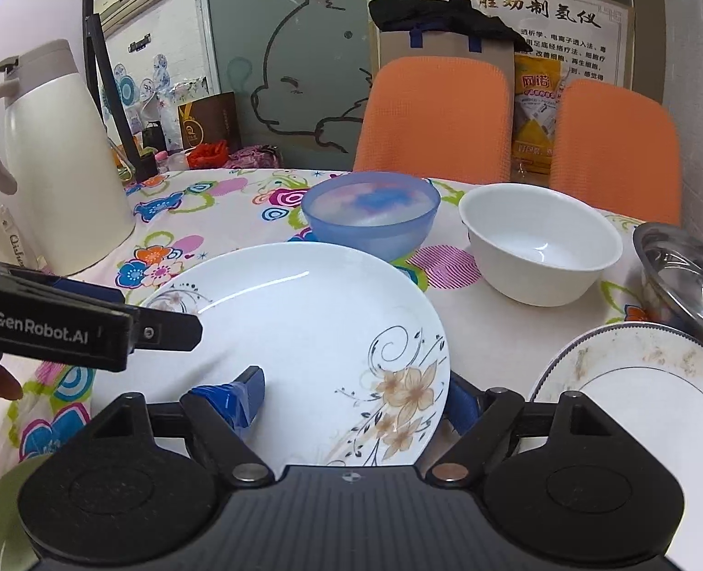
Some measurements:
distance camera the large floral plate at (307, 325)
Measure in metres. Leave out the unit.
0.177

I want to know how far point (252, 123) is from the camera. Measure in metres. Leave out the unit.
1.482

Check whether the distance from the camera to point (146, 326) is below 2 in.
no

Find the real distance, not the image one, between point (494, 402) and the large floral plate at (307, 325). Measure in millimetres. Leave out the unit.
111

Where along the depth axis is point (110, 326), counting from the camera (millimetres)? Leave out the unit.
87

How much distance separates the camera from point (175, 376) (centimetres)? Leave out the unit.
15.4

